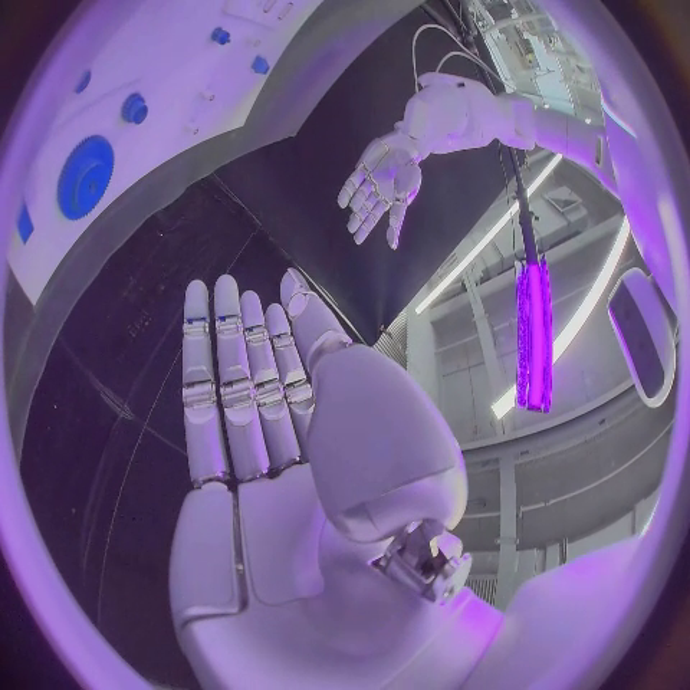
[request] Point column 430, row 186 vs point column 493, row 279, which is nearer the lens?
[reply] Point column 430, row 186.
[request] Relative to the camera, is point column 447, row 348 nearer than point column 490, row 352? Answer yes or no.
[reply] No.
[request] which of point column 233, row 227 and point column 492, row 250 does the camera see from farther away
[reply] Point column 492, row 250.
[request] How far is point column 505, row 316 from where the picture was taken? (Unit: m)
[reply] Around 2.22m.
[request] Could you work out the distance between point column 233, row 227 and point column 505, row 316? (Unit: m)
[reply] Around 3.29m.
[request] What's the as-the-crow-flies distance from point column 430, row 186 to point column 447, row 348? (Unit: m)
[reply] Around 2.33m.
